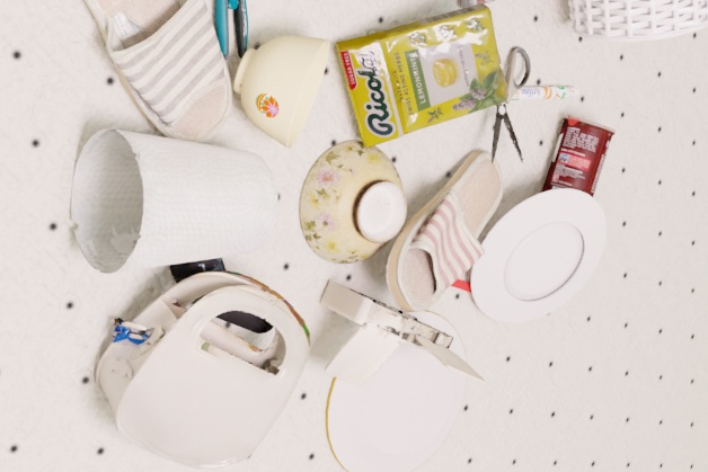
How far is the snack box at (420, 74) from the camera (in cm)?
116.2
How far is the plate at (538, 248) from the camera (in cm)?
135.7
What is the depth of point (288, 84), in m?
1.023
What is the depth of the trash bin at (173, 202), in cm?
100.1
